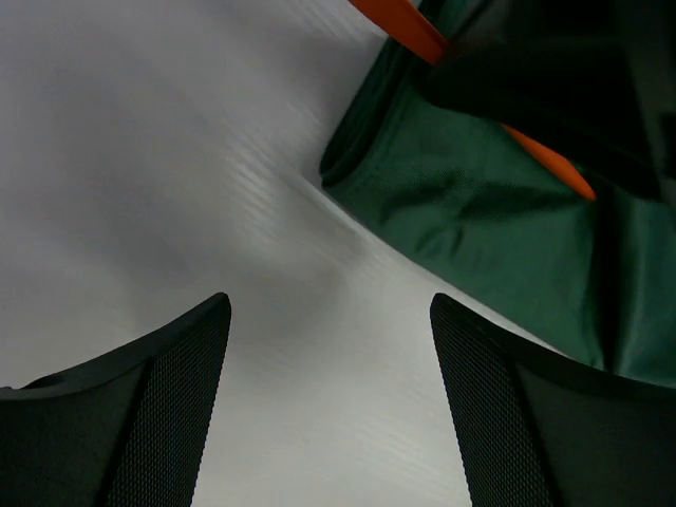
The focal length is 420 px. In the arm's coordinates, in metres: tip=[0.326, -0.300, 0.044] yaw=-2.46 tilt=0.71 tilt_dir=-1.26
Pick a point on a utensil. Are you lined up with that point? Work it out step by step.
Utensil: pixel (406, 19)
Going straight down, the gripper lands at: (311, 286)
Gap right in the picture ≈ 0.014 m
Gap up in the picture ≈ 0.088 m
Picture right, in the arm's axes = (cos(yaw), sin(yaw)) = (cos(-2.46), sin(-2.46)) = (-0.777, -0.630)
Picture up, in the arm's axes = (-sin(yaw), cos(yaw)) = (0.630, -0.777)
Move = gap right * picture right + gap up * picture up = 0.014 * (-0.777, -0.630) + 0.088 * (0.630, -0.777) = (0.045, -0.077) m
Target = tip + move = (0.326, -0.300) + (0.045, -0.077) = (0.371, -0.377) m
Distance to move = sqrt(0.045^2 + (-0.077)^2) = 0.089 m
Lined up (within 0.02 m)? 0.089 >= 0.02, so no
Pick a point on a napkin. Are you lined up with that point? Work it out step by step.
Napkin: pixel (496, 232)
Going straight down, the gripper lands at: (311, 286)
Gap right in the picture ≈ 0.082 m
Gap up in the picture ≈ 0.021 m
Picture right, in the arm's axes = (cos(yaw), sin(yaw)) = (cos(-2.46), sin(-2.46)) = (-0.777, -0.630)
Picture up, in the arm's axes = (-sin(yaw), cos(yaw)) = (0.630, -0.777)
Move = gap right * picture right + gap up * picture up = 0.082 * (-0.777, -0.630) + 0.021 * (0.630, -0.777) = (-0.050, -0.068) m
Target = tip + move = (0.326, -0.300) + (-0.050, -0.068) = (0.276, -0.368) m
Distance to move = sqrt((-0.050)^2 + (-0.068)^2) = 0.084 m
Lined up (within 0.02 m)? 0.084 >= 0.02, so no
